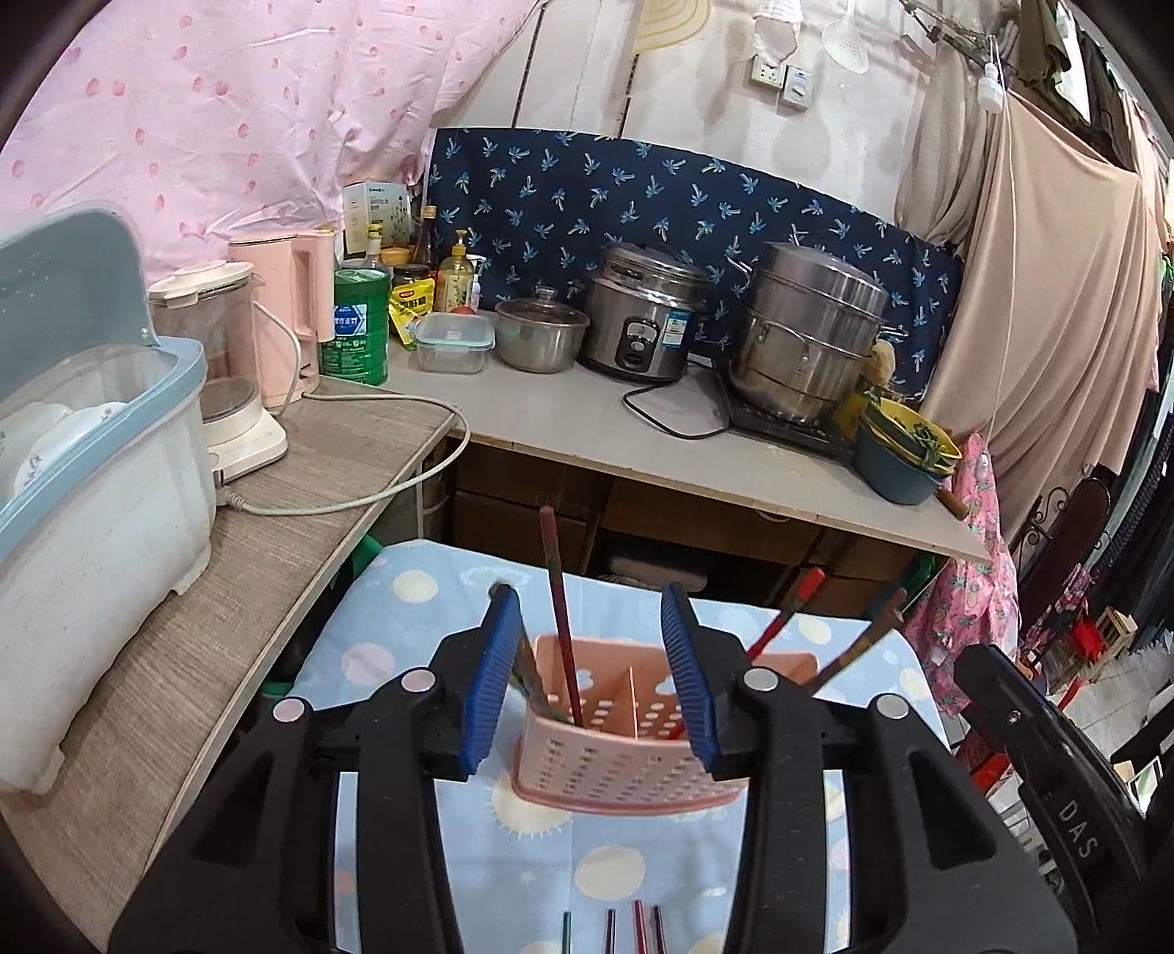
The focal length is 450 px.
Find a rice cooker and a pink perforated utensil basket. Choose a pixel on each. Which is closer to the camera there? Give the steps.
Rice cooker: pixel (646, 299), depth ~ 80.2 cm
Pink perforated utensil basket: pixel (621, 763), depth ~ 22.0 cm
Depths: 22.0 < 80.2
Answer: pink perforated utensil basket
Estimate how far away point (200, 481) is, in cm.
25.4
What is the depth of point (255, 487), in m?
0.39
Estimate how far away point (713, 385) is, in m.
1.03
